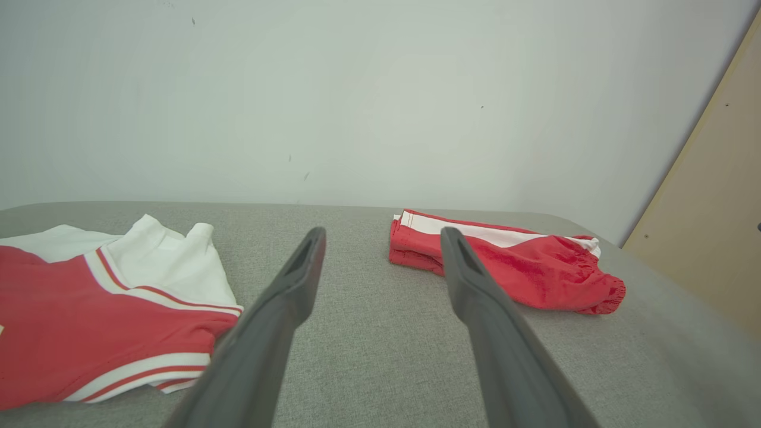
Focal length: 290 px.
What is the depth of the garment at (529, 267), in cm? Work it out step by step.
True size ≈ 27.0 cm
Edge pixels: (390, 247), (621, 281)
Size in the image = √((621 − 390)² + (281 − 247)²) = 233 px
Distance = focal length × true size / size in the image = 290 × 27.0 / 233 = 33.6 cm
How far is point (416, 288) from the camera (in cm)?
31.5
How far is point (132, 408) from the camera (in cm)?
17.1
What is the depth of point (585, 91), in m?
0.665
